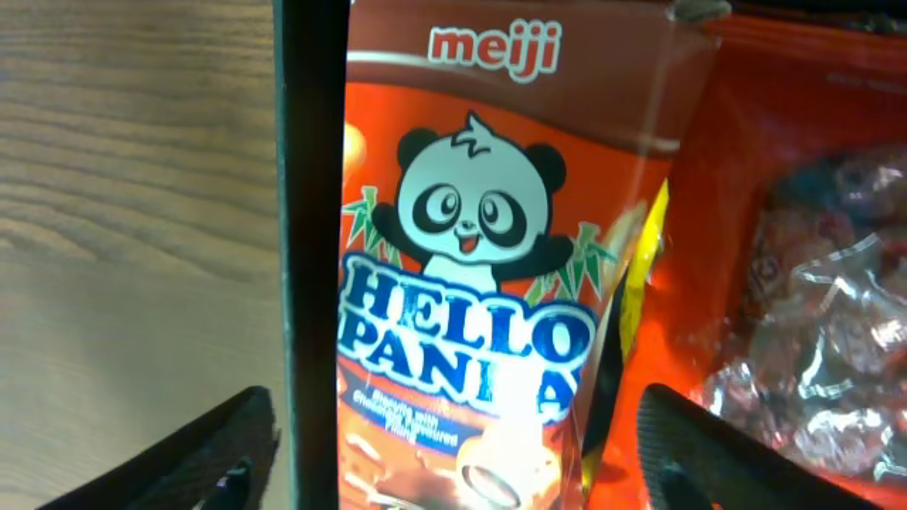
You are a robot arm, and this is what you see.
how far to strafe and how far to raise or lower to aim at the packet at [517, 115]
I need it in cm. 1.3 right, 5.9 up
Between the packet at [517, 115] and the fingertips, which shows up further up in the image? the packet at [517, 115]
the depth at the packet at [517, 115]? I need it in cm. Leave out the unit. 8.3
